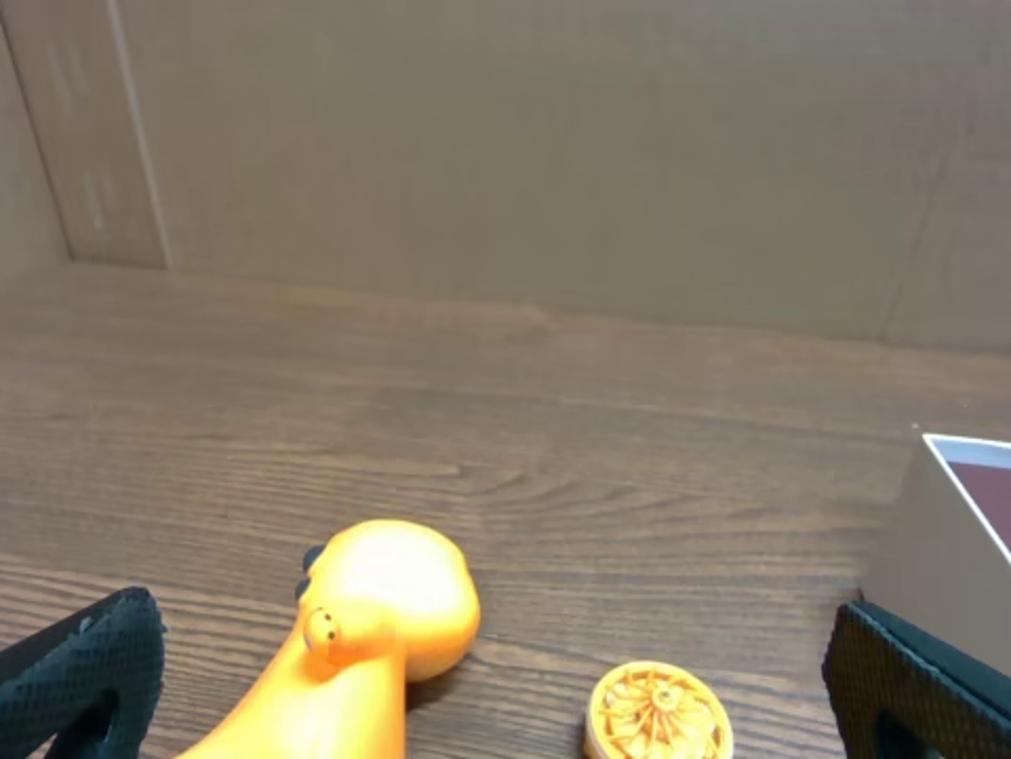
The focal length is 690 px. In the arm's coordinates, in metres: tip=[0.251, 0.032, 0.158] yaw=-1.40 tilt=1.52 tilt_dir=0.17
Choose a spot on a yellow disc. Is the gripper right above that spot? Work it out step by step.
Yellow disc: pixel (653, 713)
Where the gripper would land: below the image
Error right in the image ≈ 0.064 m
Error up in the image ≈ 0.090 m
Image right, in the arm's axes = (cos(yaw), sin(yaw)) = (cos(-1.40), sin(-1.40)) = (0.170, -0.985)
Image up, in the arm's axes = (-sin(yaw), cos(yaw)) = (0.985, 0.170)
Move = error right · image right + error up · image up = 0.064 · (0.170, -0.985) + 0.090 · (0.985, 0.170) = (0.100, -0.048) m
New position = tip + move = (0.251, 0.032) + (0.100, -0.048) = (0.351, -0.016) m
Length of the move = √(0.100² + (-0.048)²) = 0.111 m
Lined up (within 0.02 m)? 0.111 ≥ 0.02, so no
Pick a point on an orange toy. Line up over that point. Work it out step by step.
Orange toy: pixel (386, 618)
Where the gripper would land: below the image
Error right in the image ≈ -0.033 m
Error up in the image ≈ 0.097 m
Image right, in the arm's axes = (cos(yaw), sin(yaw)) = (cos(-1.40), sin(-1.40)) = (0.170, -0.985)
Image up, in the arm's axes = (-sin(yaw), cos(yaw)) = (0.985, 0.170)
Move = error right · image right + error up · image up = -0.033 · (0.170, -0.985) + 0.097 · (0.985, 0.170) = (0.090, 0.049) m
New position = tip + move = (0.251, 0.032) + (0.090, 0.049) = (0.341, 0.081) m
Length of the move = √(0.090² + 0.049²) = 0.102 m
Lined up already (within 0.02 m)? 0.102 ≥ 0.02, so no
